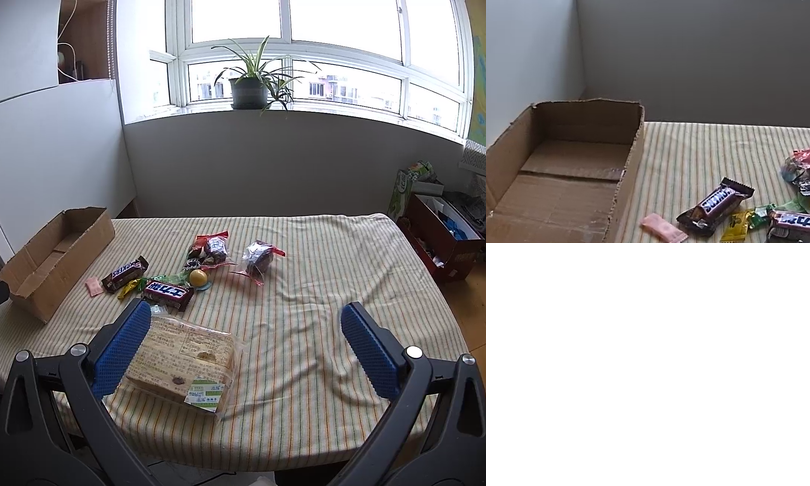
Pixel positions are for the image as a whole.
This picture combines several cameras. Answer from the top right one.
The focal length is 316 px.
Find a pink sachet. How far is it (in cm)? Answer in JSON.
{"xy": [665, 228], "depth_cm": 31.2}
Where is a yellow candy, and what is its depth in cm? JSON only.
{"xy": [736, 226], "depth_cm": 30.5}
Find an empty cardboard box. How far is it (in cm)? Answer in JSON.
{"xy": [549, 202], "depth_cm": 34.0}
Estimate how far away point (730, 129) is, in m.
0.466
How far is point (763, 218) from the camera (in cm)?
32.3
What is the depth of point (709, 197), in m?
0.331
